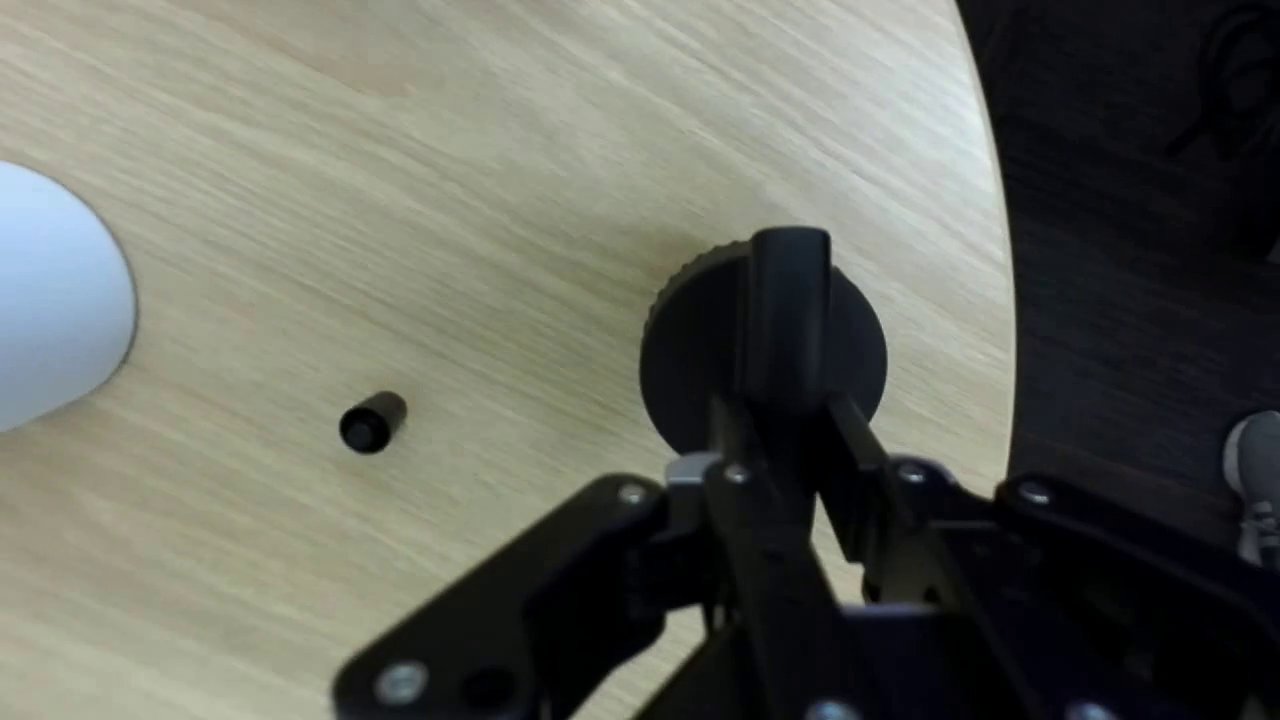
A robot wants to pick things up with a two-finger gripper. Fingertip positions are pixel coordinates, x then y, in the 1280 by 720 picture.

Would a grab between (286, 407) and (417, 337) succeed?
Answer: No

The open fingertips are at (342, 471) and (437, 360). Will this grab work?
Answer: Yes

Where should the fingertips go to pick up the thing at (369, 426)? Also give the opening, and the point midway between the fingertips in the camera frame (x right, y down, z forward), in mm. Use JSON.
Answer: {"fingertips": [[340, 377], [424, 446]], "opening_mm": 39, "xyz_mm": [-97, 18, 271]}

